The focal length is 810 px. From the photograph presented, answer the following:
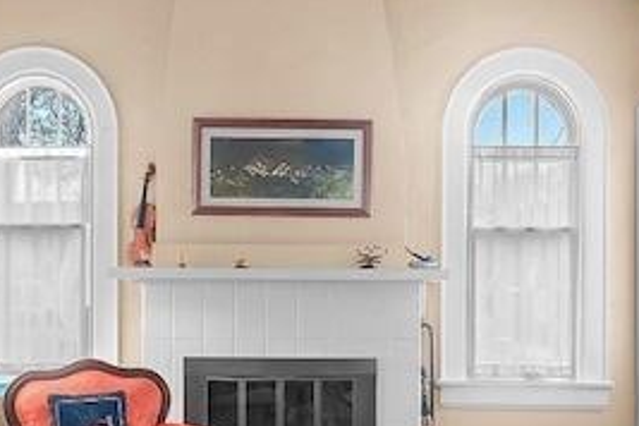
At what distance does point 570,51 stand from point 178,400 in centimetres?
308

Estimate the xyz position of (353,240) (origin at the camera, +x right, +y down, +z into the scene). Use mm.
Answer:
(189, 167, 4622)

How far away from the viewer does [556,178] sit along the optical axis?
196 inches

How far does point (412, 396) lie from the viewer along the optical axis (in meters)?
4.39

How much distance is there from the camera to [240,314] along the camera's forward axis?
4427mm

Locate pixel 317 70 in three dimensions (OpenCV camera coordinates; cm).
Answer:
(-1, -78, 472)

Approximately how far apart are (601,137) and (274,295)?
2.19 meters

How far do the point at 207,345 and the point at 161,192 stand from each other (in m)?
0.92

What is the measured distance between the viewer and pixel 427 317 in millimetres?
4856

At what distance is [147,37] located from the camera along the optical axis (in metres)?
5.04

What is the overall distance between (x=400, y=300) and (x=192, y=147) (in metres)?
1.45

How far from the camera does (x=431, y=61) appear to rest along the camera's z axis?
5.01 m

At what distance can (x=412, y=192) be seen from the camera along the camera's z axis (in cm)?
491

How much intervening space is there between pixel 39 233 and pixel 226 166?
48.7 inches

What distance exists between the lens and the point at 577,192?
195 inches

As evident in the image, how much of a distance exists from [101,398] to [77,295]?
5.20 ft

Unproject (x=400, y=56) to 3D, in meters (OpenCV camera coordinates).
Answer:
(0.48, -0.91, 5.02)

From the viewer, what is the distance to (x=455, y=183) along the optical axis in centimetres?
490
